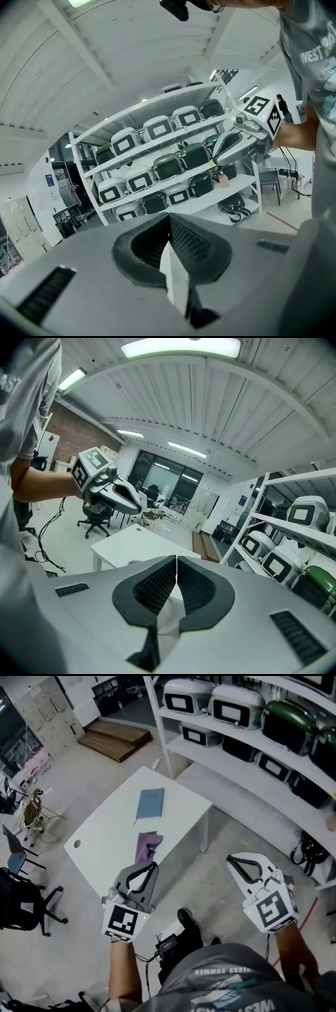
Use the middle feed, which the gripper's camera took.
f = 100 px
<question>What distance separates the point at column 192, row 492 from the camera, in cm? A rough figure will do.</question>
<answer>428 centimetres.</answer>
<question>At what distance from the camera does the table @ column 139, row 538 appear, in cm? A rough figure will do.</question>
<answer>85 centimetres.</answer>
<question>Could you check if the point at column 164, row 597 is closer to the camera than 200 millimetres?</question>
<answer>Yep.</answer>
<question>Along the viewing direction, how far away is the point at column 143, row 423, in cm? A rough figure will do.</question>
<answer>253 centimetres.</answer>
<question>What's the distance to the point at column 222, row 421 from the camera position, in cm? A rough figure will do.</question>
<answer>141 centimetres.</answer>
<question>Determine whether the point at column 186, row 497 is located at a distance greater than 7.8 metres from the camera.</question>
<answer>Nope.</answer>
